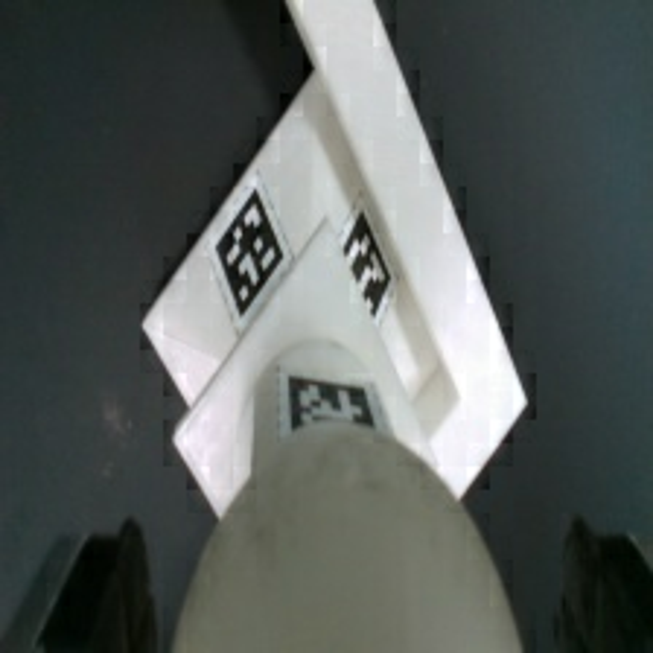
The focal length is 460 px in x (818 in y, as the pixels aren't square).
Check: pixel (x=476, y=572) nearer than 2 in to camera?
No
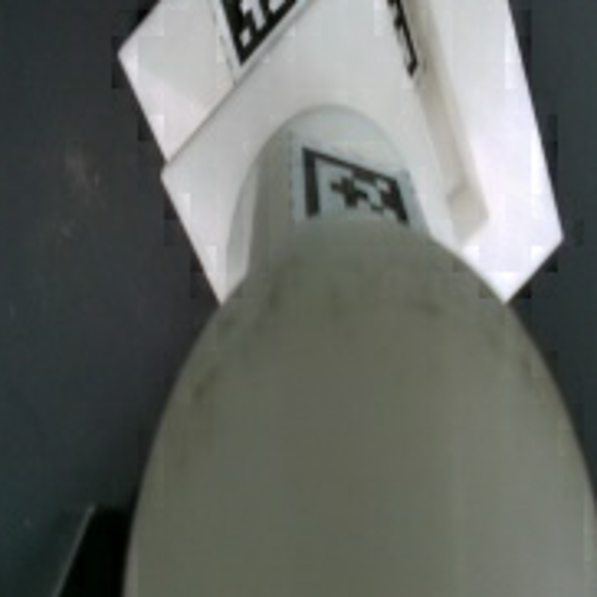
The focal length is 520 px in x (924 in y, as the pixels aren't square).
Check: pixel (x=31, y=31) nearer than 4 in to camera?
No
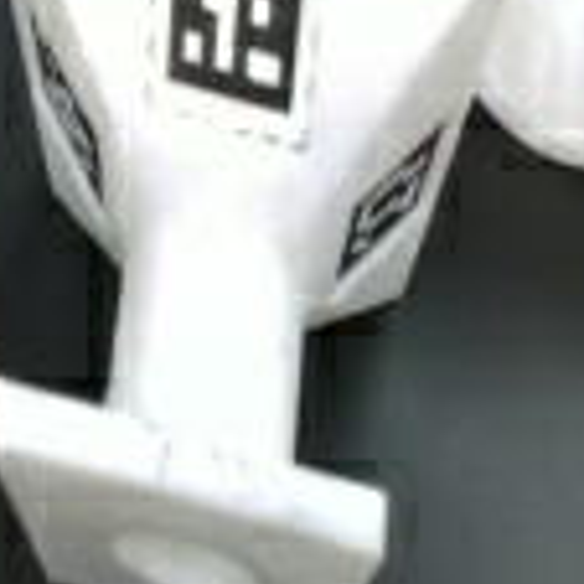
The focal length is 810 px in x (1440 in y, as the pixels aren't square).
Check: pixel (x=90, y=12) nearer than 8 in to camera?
Yes
